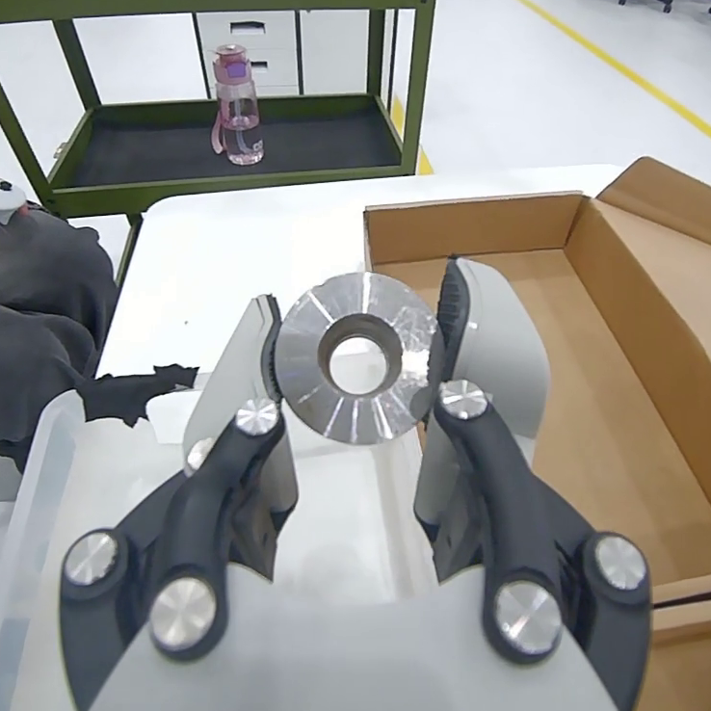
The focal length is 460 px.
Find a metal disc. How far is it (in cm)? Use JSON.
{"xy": [364, 304], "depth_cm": 11.5}
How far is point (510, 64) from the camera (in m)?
2.432
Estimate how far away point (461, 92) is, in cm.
217.4
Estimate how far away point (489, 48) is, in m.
2.587
